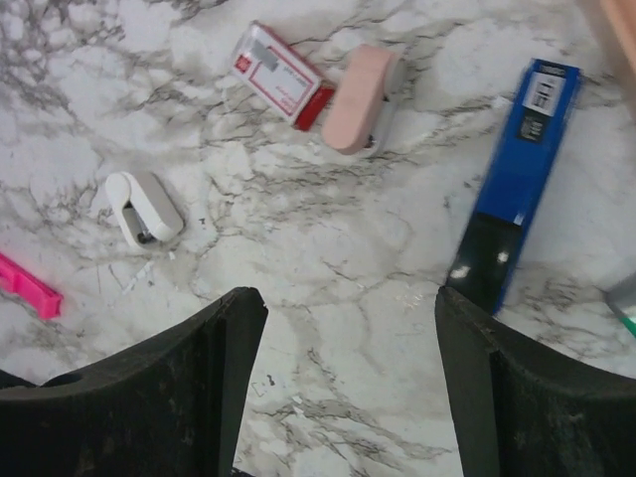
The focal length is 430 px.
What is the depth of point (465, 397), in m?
0.106
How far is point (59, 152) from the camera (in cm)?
39.3
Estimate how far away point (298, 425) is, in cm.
33.7
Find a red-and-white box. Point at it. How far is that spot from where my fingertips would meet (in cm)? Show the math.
Where the fingertips would meet: at (345, 295), depth ≈ 14.9 cm
Red-and-white box: at (294, 88), depth ≈ 27.7 cm
Ahead = object depth - fingertip depth = 27.7 - 14.9 = 12.8 cm
Right of the fingertips ≈ -3.7 cm
Down from the fingertips ≈ -11.7 cm
Straight-line distance = √(ahead² + right² + down²) = √(12.8² + (-3.7)² + (-11.7)²) = 17.7 cm
